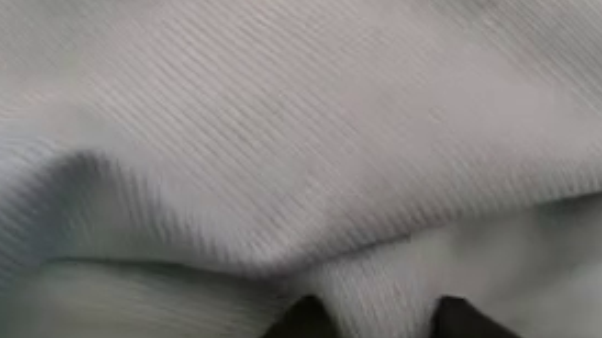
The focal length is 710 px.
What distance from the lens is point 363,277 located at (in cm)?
9.5

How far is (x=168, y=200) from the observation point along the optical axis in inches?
3.67

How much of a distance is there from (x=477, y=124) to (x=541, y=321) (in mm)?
29

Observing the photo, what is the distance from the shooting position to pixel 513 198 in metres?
0.096

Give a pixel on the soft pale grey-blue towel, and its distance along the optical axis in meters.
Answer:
[466, 137], 0.098 meters

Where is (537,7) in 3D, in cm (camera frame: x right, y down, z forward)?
(3.4, -2.3, 10.3)

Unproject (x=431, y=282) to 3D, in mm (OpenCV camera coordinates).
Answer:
(18, 16, 99)

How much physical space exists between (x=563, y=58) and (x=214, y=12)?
5.0cm

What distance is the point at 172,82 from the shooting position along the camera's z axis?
0.323ft

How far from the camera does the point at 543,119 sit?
100 mm

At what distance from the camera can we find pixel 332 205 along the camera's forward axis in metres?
0.094

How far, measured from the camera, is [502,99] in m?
0.101

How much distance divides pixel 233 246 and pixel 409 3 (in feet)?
0.144

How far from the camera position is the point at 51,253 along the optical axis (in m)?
0.097
